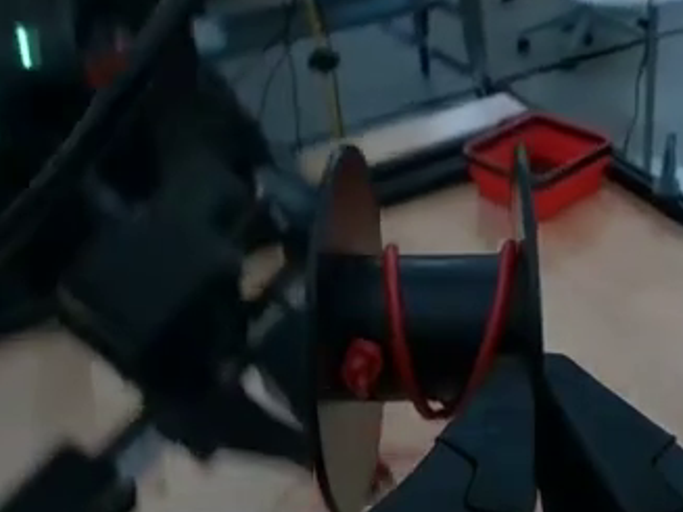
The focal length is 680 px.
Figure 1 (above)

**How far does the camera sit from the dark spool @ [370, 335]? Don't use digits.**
one hundred nineteen millimetres

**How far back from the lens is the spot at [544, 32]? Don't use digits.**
three thousand two hundred fifty-six millimetres

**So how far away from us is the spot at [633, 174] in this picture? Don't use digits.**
six hundred forty-two millimetres

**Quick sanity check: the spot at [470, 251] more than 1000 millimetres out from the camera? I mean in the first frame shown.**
no

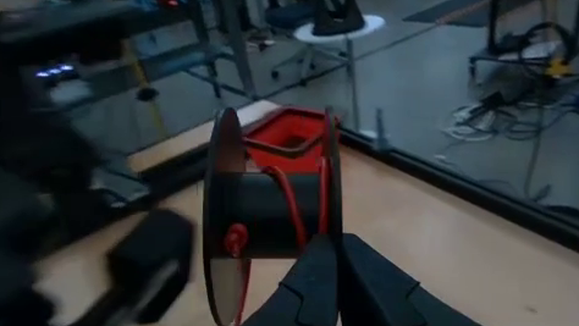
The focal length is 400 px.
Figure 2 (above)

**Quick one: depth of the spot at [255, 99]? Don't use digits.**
two thousand eight hundred seventeen millimetres

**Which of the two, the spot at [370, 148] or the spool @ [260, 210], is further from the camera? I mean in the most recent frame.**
the spot at [370, 148]

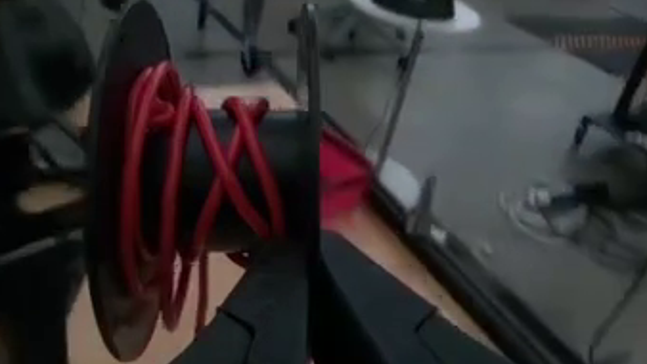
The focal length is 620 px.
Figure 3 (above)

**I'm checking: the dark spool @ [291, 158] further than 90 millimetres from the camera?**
yes

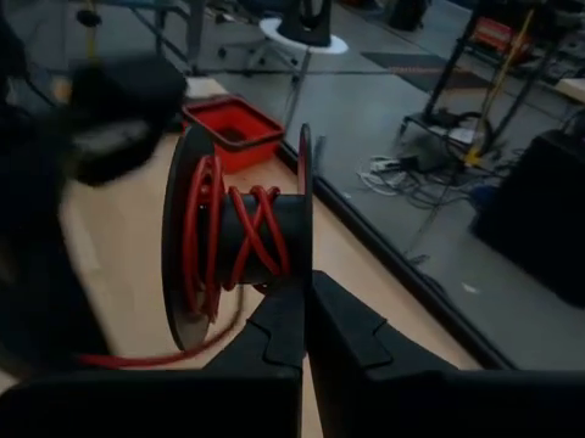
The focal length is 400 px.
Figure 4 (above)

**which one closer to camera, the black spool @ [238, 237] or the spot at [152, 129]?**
the black spool @ [238, 237]

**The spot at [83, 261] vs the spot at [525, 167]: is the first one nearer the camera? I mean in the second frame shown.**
yes

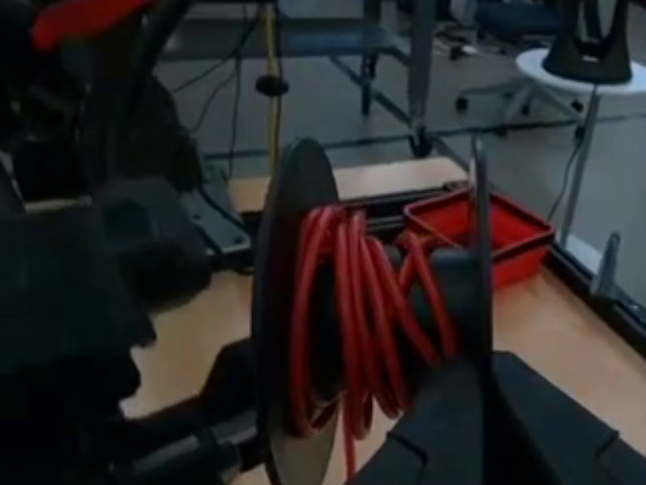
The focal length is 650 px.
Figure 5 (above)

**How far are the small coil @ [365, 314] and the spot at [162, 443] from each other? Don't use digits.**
one hundred six millimetres

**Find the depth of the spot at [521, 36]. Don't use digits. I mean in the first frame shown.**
three thousand two hundred fifty-three millimetres

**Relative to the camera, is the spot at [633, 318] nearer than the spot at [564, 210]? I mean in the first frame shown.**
yes

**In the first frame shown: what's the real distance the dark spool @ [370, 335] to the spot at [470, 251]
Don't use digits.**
five hundred sixteen millimetres

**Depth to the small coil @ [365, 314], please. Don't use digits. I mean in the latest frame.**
one hundred eleven millimetres

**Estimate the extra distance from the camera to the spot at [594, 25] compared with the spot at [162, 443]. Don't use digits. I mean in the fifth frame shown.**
one thousand five hundred forty-nine millimetres

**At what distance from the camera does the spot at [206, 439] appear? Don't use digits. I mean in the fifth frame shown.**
one hundred ninety-five millimetres

